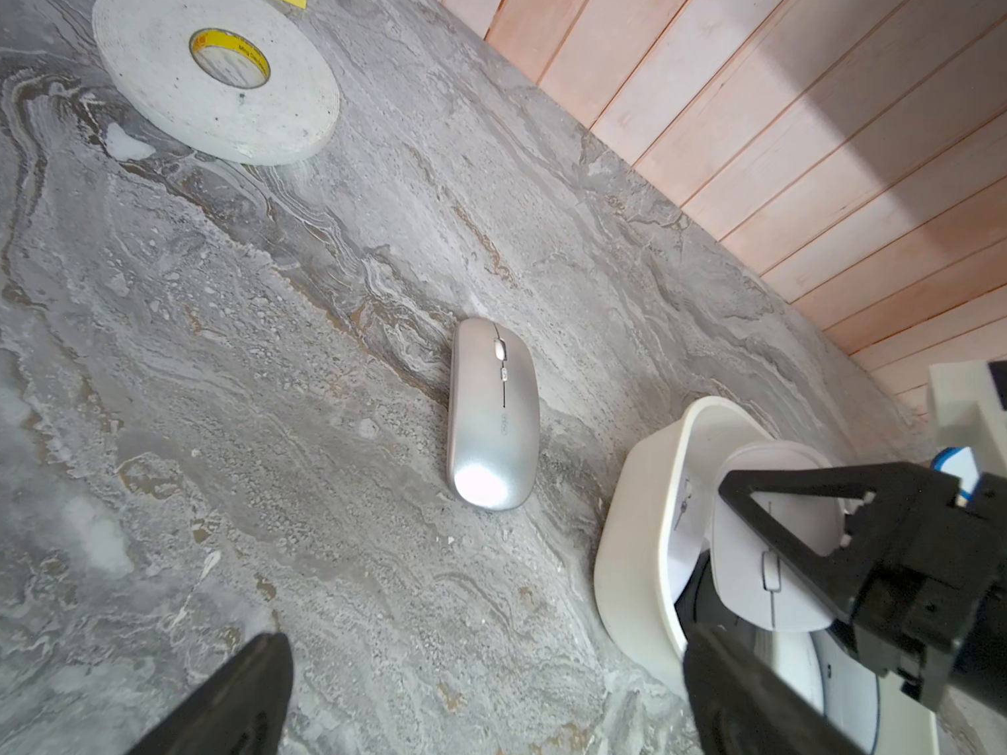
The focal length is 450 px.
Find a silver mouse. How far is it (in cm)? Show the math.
Location: (493, 406)
Edge pixels: (491, 509), (497, 323)
Size in the image = √((497 − 491)² + (509 − 323)²) = 186 px
Physical size ≈ 10.5 cm
Depth = focal length × physical size / size in the image = 450 × 10.5 / 186 = 25.4 cm
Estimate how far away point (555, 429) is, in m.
0.294
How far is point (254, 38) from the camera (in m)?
0.272
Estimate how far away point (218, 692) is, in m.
0.074
